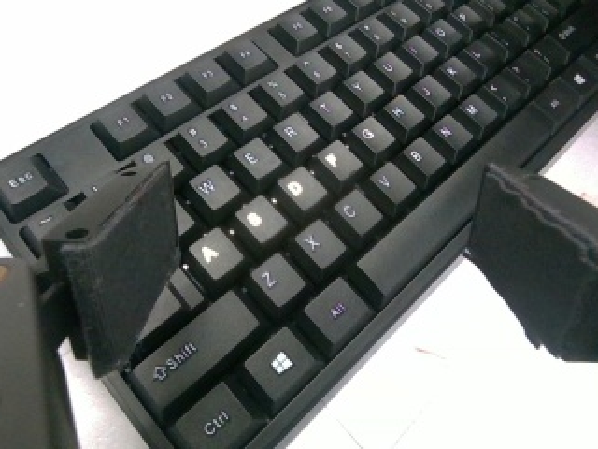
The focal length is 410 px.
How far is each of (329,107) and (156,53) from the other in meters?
0.088

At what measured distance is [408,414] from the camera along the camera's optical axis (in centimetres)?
13.4

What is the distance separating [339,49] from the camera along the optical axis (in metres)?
0.171

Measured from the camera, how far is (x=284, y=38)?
0.172m

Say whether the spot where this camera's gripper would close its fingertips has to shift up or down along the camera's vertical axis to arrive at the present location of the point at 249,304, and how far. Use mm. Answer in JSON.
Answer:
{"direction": "down", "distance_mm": 29}

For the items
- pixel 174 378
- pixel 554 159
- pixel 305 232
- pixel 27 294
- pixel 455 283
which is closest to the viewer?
pixel 27 294

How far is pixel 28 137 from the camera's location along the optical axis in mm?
157

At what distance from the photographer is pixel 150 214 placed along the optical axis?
0.297 feet

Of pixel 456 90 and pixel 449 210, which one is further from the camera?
pixel 456 90

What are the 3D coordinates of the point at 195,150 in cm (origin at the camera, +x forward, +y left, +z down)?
(14.2, 3.6, -2.6)

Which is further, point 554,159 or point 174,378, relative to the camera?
point 554,159

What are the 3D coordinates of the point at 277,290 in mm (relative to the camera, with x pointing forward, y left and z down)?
(126, 7, 21)

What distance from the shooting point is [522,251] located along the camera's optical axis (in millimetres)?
85

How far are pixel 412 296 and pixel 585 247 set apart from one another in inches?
2.77

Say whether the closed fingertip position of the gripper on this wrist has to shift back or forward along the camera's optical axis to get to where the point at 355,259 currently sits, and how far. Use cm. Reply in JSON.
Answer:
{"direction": "forward", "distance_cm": 3.1}

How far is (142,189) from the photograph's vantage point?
0.289ft

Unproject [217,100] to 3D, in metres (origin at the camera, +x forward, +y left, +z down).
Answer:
(0.156, 0.031, -0.048)

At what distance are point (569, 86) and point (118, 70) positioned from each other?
20.3 cm

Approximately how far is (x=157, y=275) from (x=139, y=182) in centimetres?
2.2

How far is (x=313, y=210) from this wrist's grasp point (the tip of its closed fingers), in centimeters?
3.3

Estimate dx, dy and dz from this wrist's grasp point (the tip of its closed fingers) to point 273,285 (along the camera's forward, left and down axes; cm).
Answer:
(1.9, 1.2, 2.4)

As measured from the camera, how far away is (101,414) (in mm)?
122

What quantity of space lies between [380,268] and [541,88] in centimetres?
12.6

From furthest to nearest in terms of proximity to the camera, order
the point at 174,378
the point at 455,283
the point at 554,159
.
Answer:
the point at 554,159 → the point at 455,283 → the point at 174,378

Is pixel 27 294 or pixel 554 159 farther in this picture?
pixel 554 159

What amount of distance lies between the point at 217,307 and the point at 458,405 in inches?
3.47

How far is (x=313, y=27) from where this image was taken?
0.177 metres
